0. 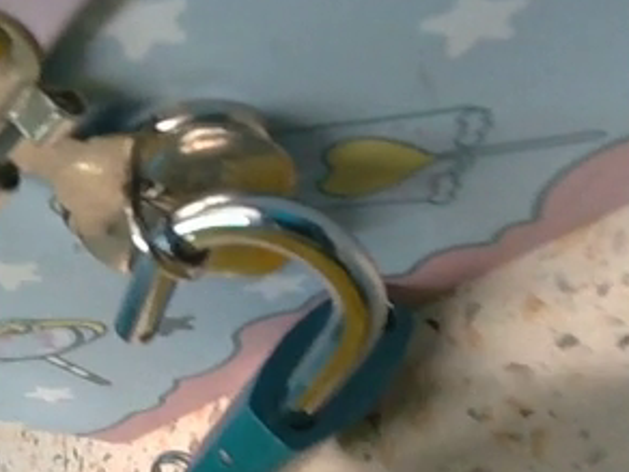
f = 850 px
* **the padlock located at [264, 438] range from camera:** 8.4 centimetres
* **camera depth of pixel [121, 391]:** 11.9 centimetres
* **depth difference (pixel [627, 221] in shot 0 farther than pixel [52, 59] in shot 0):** 3.0 centimetres
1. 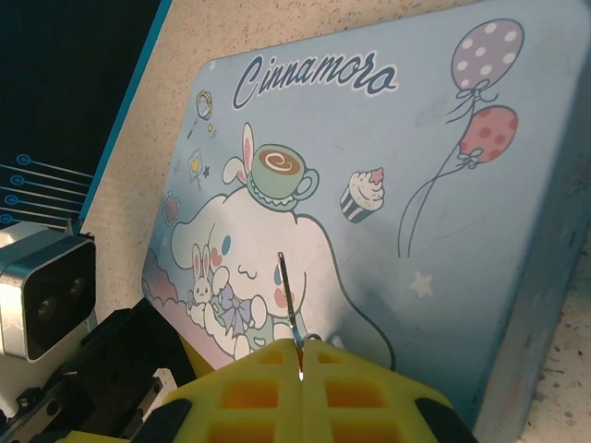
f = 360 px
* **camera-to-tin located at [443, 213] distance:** 8.3 centimetres
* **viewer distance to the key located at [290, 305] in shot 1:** 11.1 centimetres
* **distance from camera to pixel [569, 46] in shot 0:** 6.6 centimetres
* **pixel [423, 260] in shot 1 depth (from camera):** 8.5 centimetres
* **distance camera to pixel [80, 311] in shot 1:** 16.8 centimetres
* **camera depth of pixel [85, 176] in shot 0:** 6.6 centimetres
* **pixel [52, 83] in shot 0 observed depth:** 6.1 centimetres
